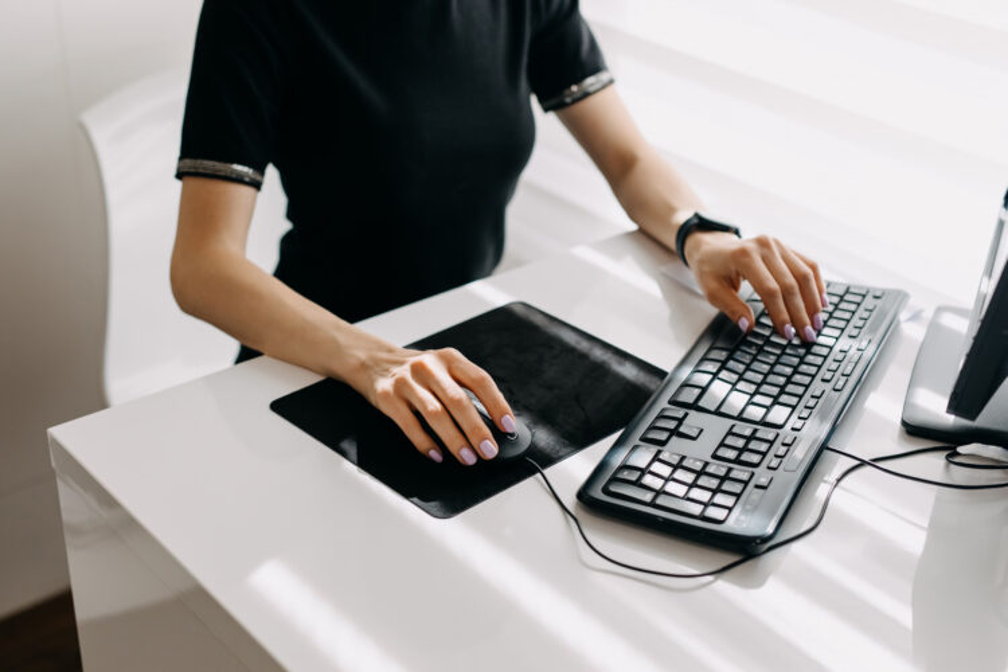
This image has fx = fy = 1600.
Q1. Which one's nearer, the black keyboard @ (742, 422) or the black wristwatch @ (699, 226)?
A1. The black keyboard

Q2. What's the length of the vector from the computer mouse @ (504, 438) to the black keyboard @ (742, 422)? Round it.
A2. Around 0.2 m

Q3. depth of the black mouse pad @ (523, 372)
Round it.
A3. Around 1.6 m

Q4. For this image, is the camera closer to the point at (866, 308) or not, when compared with the computer mouse @ (504, 438)? Reply YES or NO.
A4. NO

Q5. Estimate depth: the point at (975, 493). Round it.
A5. Around 1.5 m

Q6. I need to know which of the point at (647, 39) and the point at (976, 36) is farther from the camera.
A6. The point at (647, 39)

Q7. Length of the straight line joining the point at (975, 493) and the black wristwatch @ (699, 226)? Round it.
A7. Around 0.5 m

